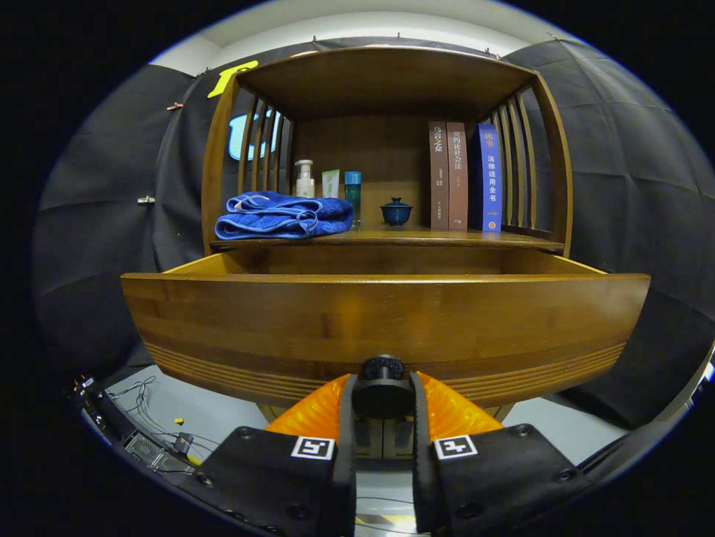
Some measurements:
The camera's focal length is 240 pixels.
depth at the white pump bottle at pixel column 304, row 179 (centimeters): 52
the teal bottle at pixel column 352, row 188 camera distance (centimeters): 51
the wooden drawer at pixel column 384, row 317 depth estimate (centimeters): 14
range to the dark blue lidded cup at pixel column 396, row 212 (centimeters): 50
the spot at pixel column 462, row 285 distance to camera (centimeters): 13
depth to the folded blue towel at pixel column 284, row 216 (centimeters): 31
